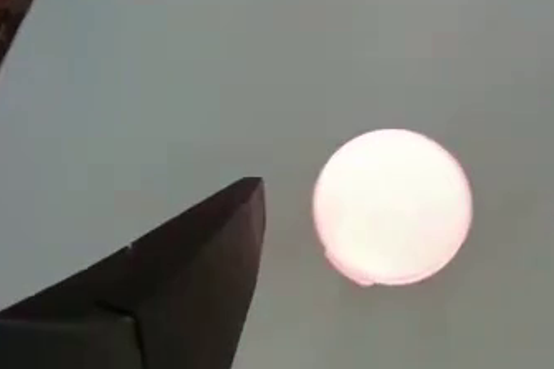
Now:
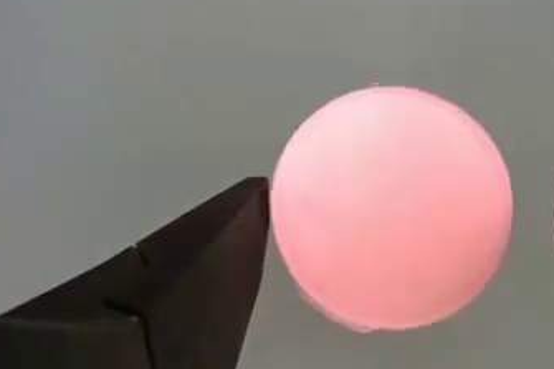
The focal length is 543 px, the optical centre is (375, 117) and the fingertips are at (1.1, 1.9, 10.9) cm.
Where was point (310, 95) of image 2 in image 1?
[345, 126]
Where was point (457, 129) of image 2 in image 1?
[438, 160]
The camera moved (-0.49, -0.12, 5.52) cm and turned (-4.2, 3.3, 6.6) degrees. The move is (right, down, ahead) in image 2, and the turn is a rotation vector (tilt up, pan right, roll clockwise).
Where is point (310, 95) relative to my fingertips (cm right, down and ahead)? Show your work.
Same point in image 1: (345, 126)
Lens distortion: small
Corrected for the turn = (345, 126) rotated by (4.2, -3.3, -6.6) degrees = (312, 91)
Shift in y = 91 - 95 = -4 px, too small to triangulate
Depth ~ 17.5 cm
Right of the camera = (x - centre x) * depth / focal length = (310 - 375) * 17.5 / 543 = -2.1 cm
Down from the camera = (y - centre y) * depth / focal length = (95 - 117) * 17.5 / 543 = -0.7 cm
Offset = (right, down, depth) - fingertips = (-2.1, -0.7, 17.5) - (1.1, 1.9, 10.9) = (-3.2, -2.6, 6.6) cm
If I closed now, would that point be between the fingertips? no
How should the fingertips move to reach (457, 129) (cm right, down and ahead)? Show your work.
Same point in image 1: (438, 160)
Lens distortion: small
Corrected for the turn = (438, 160) rotated by (4.2, -3.3, -6.6) degrees = (409, 114)
Shift in x = 409 - 457 = -48 px
Pixels from centre = 409 - 375 = 34 px
Depth = (focal length * move right - pixels from centre * move ahead) / shift = (543 * (-0.49) - 34 * 5.52) / (-48) = (-266.07 - 187.68) / (-48) = -453.75 / (-48) = 9.5 cm
Right of the camera = (x - centre x) * depth / focal length = (457 - 375) * 9.5 / 543 = 1.4 cm
Down from the camera = (y - centre y) * depth / focal length = (129 - 117) * 9.5 / 543 = 0.2 cm
Offset = (right, down, depth) - fingertips = (1.4, 0.2, 9.5) - (1.1, 1.9, 10.9) = (0.3, -1.7, -1.4) cm
If I closed now, would that point be between the fingertips? no
